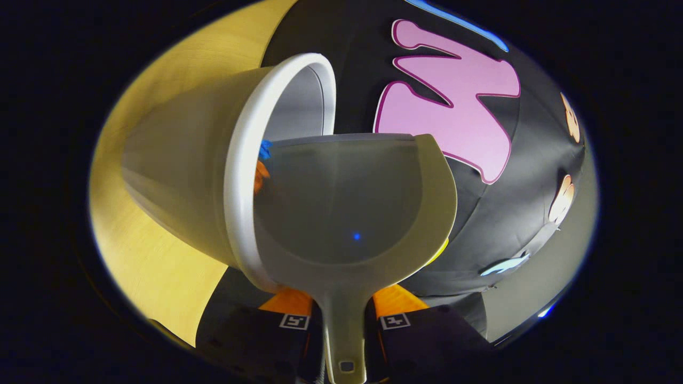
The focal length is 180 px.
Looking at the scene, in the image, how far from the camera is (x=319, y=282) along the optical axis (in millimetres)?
105

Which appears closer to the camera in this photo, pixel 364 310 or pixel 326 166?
pixel 364 310

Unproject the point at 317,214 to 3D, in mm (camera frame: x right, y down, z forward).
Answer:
(-22, 17, 142)

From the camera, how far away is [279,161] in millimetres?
151

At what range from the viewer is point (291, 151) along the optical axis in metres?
0.152

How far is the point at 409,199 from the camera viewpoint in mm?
141

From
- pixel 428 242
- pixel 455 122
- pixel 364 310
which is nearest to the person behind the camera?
pixel 364 310

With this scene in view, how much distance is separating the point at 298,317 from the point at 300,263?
61 millimetres

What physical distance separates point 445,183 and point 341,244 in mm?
107

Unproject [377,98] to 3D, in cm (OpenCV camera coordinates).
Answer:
(6.2, -19.8, 25.4)

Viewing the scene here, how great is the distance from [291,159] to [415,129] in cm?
23.4

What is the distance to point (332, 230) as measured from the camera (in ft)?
0.455

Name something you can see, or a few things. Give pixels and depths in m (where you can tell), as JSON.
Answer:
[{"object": "blue paper scrap", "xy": [264, 149]}, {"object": "pale dustpan", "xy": [352, 208], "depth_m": 0.142}, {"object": "orange scrap", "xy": [260, 175]}, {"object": "garbage bin", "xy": [176, 160]}]

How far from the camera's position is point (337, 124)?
0.981 feet

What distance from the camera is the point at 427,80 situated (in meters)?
0.212

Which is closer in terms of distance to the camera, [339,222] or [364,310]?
[364,310]

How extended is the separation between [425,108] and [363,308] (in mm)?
330

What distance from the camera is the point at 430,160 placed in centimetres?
14.2
